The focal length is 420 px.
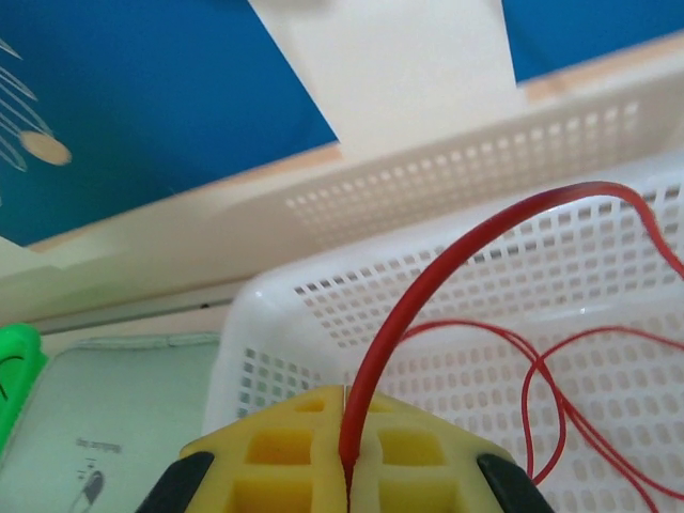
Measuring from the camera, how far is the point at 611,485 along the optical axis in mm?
234

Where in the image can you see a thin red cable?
(387,326)

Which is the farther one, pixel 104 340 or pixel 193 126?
pixel 104 340

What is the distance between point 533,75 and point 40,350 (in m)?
0.506

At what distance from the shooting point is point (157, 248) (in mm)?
462

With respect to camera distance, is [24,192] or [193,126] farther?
[24,192]

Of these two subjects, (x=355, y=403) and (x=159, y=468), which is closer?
(x=355, y=403)

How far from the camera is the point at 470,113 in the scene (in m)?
0.280

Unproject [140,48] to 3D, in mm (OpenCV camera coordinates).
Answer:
(-124, -129, 258)

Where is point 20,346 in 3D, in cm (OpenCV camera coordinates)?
(-35.5, 10.0, 46.3)

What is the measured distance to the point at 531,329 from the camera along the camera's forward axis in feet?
0.961

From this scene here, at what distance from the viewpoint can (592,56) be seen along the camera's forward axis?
23.9 centimetres

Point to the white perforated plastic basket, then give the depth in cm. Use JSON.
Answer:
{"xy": [353, 309], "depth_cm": 31.7}

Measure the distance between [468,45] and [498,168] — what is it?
0.107 m

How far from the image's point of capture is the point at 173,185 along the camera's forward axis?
0.369 meters

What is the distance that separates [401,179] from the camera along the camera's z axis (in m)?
0.339

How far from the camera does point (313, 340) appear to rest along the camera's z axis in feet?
1.097

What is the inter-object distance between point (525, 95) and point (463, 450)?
260mm

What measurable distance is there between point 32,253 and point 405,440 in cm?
56.7
